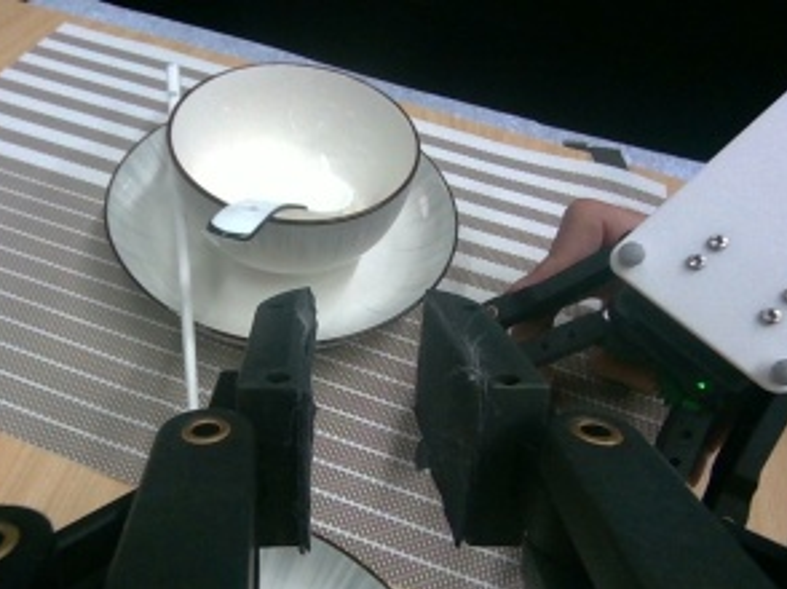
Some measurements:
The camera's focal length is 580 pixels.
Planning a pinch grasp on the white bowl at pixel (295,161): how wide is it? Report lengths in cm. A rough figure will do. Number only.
11
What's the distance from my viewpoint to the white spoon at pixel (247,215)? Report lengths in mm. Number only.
210
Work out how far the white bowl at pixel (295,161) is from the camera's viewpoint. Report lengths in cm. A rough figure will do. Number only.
31
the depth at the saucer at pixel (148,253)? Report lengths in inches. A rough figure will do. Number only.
11
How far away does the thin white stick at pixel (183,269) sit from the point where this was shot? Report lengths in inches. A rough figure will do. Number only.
10
